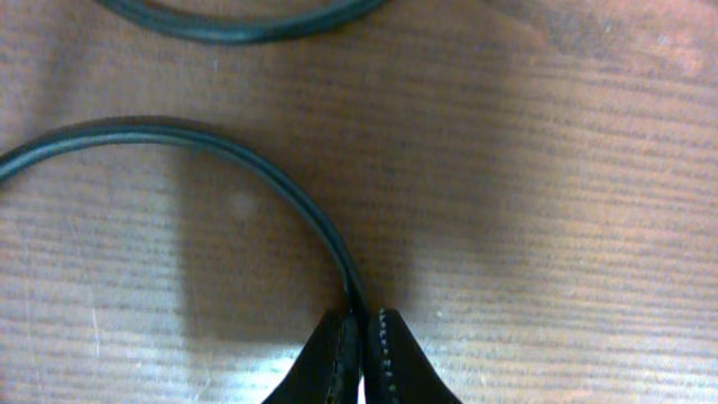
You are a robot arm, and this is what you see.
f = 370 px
What distance is point (534,27) from the camera at? Use metres.
Answer:
0.091 metres
How far is point (652,259) from me, looking through this camera? Use metres.
Answer:
0.108 metres
How far does point (401,77) lie from the point of view of this shot? Use metres.
Answer:
0.089 metres
Is point (411,186) less than 0.2 metres away from where the picture was taken? (yes/no)
Answer:
yes
